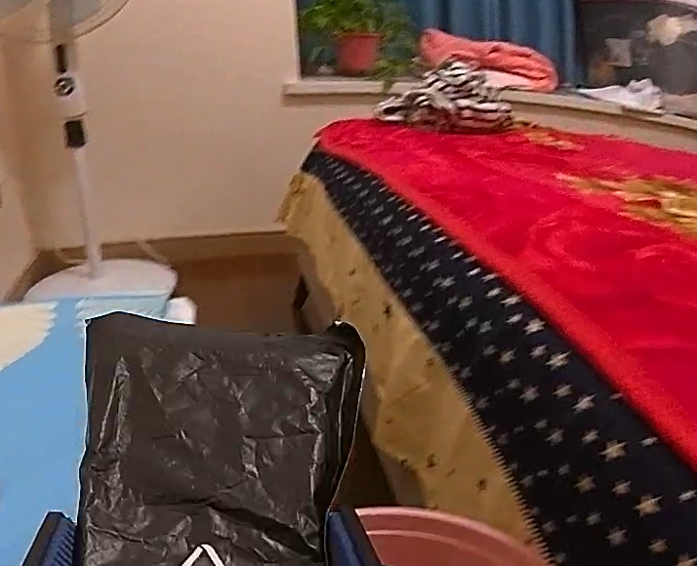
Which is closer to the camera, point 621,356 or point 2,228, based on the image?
point 621,356

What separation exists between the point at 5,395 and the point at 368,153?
23.67 inches

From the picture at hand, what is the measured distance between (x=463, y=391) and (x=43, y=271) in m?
1.377

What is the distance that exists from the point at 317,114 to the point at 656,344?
141.8cm

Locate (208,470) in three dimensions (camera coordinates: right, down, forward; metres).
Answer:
(-0.027, 0.037, 0.112)

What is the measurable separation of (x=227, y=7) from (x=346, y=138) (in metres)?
0.707

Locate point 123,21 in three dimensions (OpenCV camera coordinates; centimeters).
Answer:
(-53.3, -69.8, 137.6)

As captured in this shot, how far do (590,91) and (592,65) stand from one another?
372mm

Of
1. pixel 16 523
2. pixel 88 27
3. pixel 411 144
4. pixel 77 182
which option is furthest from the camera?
pixel 77 182

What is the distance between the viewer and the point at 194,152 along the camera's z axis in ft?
5.141

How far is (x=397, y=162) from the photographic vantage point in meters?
0.786

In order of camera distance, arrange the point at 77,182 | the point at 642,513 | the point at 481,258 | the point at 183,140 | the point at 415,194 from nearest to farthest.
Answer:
the point at 642,513 < the point at 481,258 < the point at 415,194 < the point at 77,182 < the point at 183,140

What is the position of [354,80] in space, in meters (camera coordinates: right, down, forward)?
(0.040, -0.571, 1.638)

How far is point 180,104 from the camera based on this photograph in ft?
4.941

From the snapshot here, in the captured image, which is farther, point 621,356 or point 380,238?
point 380,238

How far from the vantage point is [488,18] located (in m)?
2.197

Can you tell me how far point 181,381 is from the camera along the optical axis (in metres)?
0.124

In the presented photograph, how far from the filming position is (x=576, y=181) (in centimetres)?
72.6

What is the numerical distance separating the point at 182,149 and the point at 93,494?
1555 millimetres

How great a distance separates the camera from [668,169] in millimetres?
969

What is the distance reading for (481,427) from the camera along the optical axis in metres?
0.441

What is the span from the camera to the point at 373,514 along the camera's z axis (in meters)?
0.372
